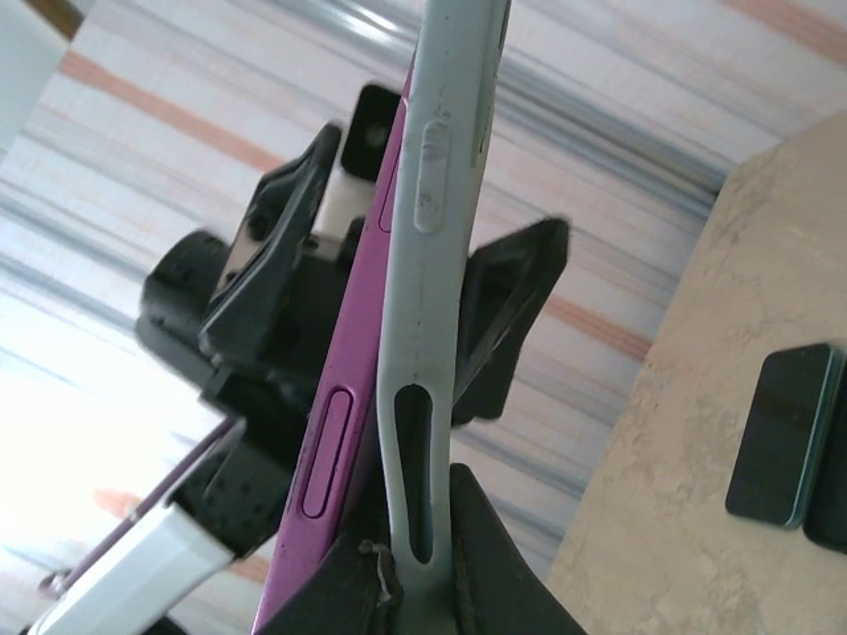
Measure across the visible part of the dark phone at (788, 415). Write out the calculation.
Actual span ≈ 14.4 cm
Edges: (761, 520), (807, 346)
Span in the image = √((807 - 761)² + (520 - 346)²) = 180 px
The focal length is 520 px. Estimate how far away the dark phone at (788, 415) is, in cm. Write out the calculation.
Distance from the camera = focal length × actual span / span in the image = 520 × 14.4 / 180 = 41.6 cm
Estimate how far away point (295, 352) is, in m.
0.190
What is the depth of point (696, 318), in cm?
62.1
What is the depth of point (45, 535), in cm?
72.0
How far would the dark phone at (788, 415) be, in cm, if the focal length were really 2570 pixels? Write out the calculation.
Distance from the camera = focal length × actual span / span in the image = 2570 × 14.4 / 180 = 205.6 cm
